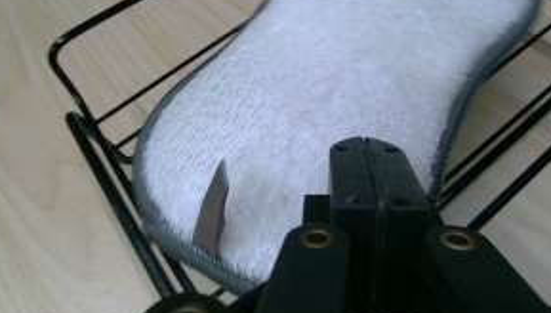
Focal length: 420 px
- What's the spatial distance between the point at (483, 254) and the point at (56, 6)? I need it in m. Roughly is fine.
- I'd say 0.29 meters.
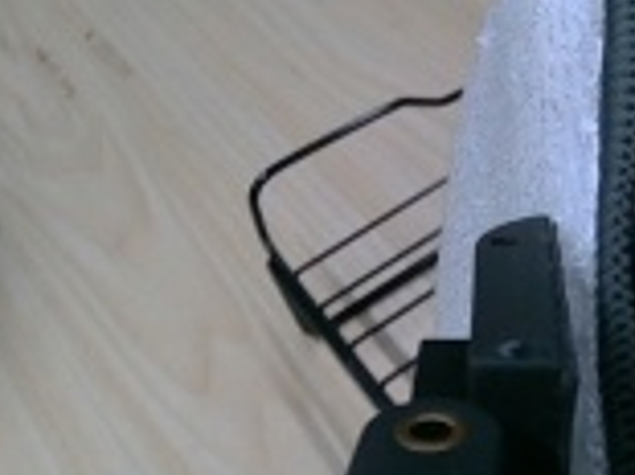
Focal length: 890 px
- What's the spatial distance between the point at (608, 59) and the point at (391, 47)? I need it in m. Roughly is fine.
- I'd say 0.29 meters.
